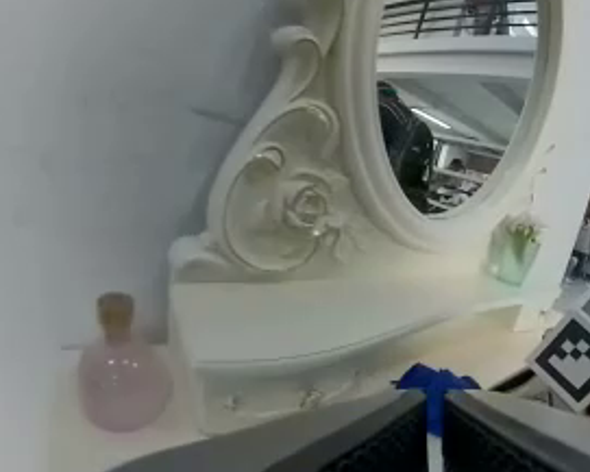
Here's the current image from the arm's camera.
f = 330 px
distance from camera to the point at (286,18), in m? 0.328 meters
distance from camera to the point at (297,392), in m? 0.288 meters
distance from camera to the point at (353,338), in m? 0.301 meters
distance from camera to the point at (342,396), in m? 0.331 meters
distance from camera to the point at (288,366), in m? 0.263 meters
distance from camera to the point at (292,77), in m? 0.325 meters
